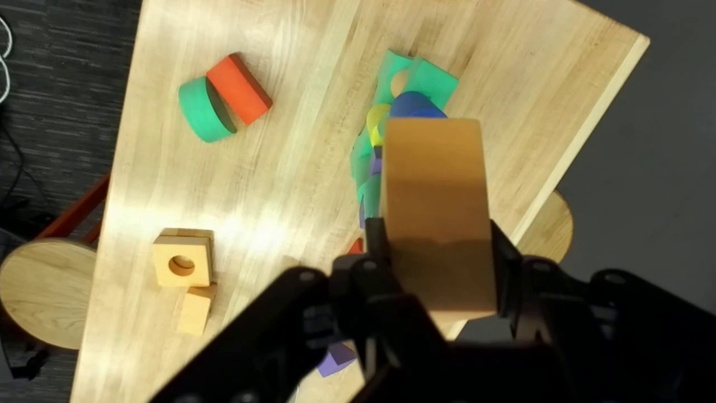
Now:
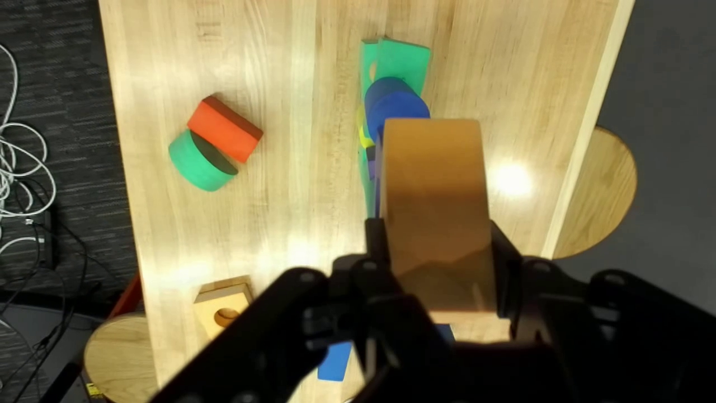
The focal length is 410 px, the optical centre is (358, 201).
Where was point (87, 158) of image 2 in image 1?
[54, 69]
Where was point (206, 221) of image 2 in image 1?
[190, 168]
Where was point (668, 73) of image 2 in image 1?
[618, 159]
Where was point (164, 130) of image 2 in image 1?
[179, 71]
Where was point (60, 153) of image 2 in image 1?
[25, 54]
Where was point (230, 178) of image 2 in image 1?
[228, 135]
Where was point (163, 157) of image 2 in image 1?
[169, 95]
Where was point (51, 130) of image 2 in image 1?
[22, 27]
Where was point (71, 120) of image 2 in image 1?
[49, 24]
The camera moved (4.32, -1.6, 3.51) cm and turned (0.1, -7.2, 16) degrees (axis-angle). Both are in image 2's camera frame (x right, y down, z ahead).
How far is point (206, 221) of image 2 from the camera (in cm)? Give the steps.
Same point in image 1: (190, 168)
Lens distortion: small
Corrected for the turn = (190, 168) rotated by (-0.1, 7.2, -16) degrees = (245, 209)
Disparity in x = 245 − 206 = 39 px
Pixels from centre = 245 − 358 = -113 px
Depth = (focal length × move right − pixels from centre × move ahead) / disparity = (410 × 4.32 − (-113) × 3.51) / 39 = (1771.2 − (-396.63)) / 39 = 2167.83 / 39 = 55.6 cm
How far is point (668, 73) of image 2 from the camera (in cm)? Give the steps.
Same point in image 1: (618, 159)
Lens distortion: small
Corrected for the turn = (618, 159) rotated by (-0.1, 7.2, -16) degrees = (672, 72)
Disparity in x = 672 − 668 = 4 px, too small to triangulate
Depth ≈ 157.0 cm
